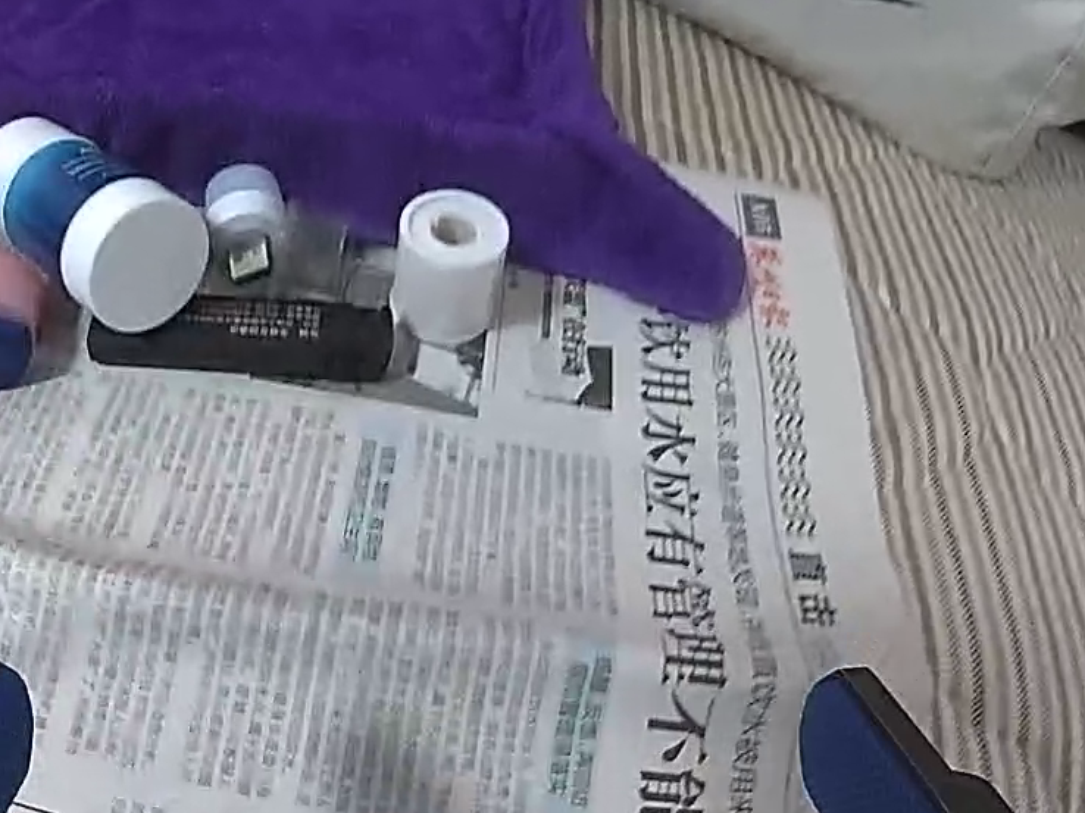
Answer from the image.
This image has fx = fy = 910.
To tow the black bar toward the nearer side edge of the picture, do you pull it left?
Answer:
Yes
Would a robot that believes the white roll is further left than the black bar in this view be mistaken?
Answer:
Yes
